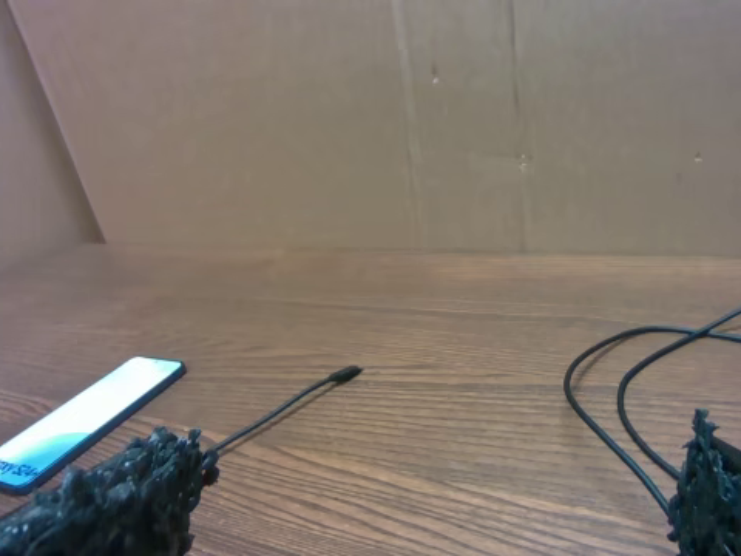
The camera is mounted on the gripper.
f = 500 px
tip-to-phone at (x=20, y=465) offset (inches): left 12.9, down 8.7 and forward 8.4
